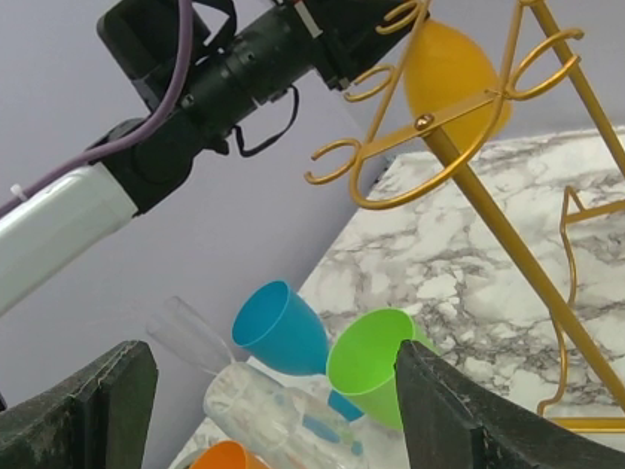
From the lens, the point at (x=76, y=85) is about 77.5 centimeters away.
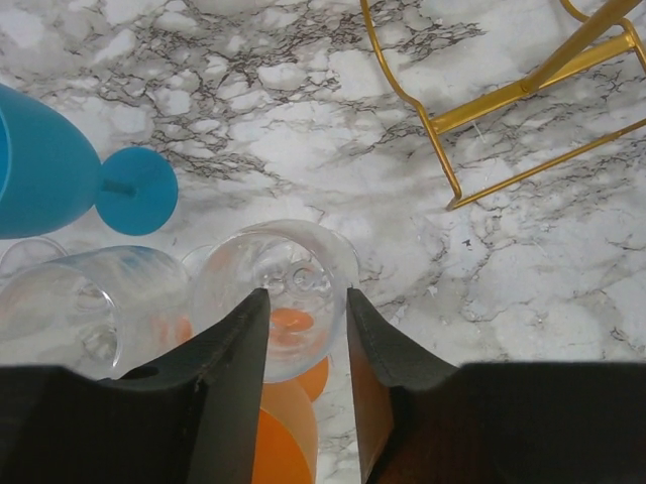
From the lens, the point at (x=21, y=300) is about 15.6 centimeters away.
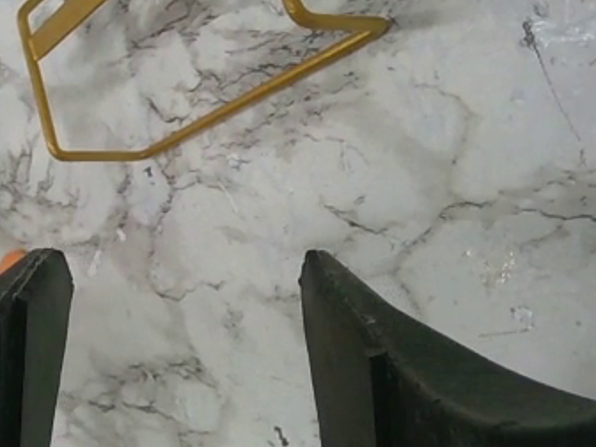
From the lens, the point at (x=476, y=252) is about 23.0 centimeters away.
